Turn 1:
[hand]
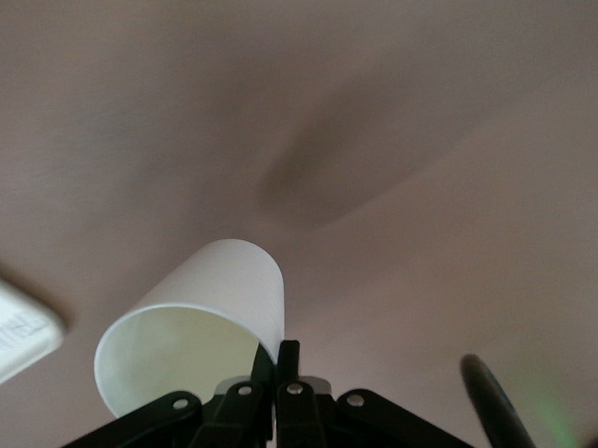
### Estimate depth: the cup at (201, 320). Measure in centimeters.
20.4 cm

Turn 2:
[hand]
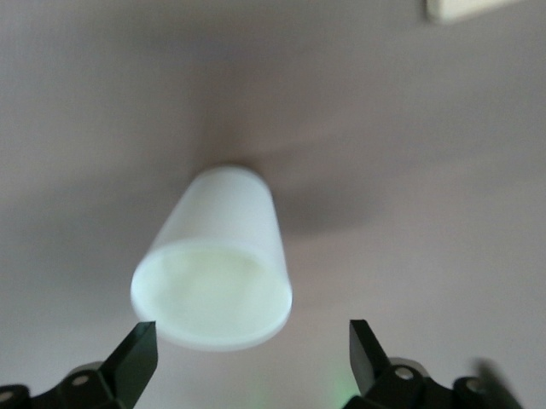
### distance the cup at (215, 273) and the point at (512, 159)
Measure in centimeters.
19.2 cm

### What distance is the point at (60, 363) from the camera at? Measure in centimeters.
33.8 cm

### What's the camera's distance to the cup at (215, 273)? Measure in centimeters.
15.7 cm

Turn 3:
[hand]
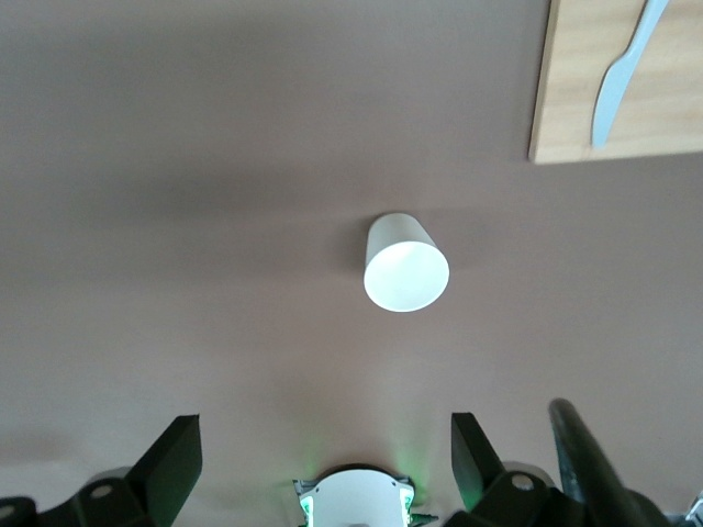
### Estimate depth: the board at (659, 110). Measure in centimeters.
38.1 cm

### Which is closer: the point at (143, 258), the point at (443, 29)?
the point at (443, 29)

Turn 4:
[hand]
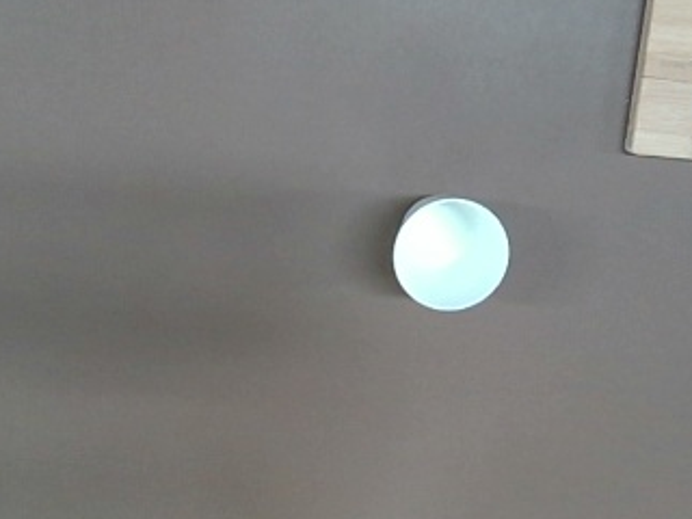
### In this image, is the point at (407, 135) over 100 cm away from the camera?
no

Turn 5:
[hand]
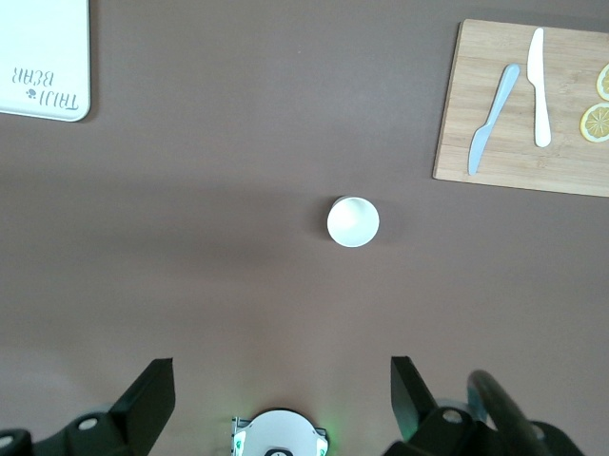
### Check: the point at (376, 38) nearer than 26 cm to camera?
no

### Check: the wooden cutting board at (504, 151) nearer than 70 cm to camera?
yes

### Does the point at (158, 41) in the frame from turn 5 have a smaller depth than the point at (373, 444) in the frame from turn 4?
yes

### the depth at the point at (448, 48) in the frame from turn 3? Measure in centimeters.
35.6 cm

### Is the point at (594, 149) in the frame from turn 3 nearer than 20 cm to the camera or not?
no

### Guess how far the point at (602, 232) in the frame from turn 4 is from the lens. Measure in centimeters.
63.2 cm

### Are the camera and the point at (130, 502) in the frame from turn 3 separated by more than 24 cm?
no

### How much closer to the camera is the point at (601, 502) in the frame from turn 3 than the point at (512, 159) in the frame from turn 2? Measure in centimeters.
11.0 cm

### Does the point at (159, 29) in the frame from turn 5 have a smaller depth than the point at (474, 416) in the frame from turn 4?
yes

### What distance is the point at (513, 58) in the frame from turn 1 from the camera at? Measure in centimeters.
20.5 cm

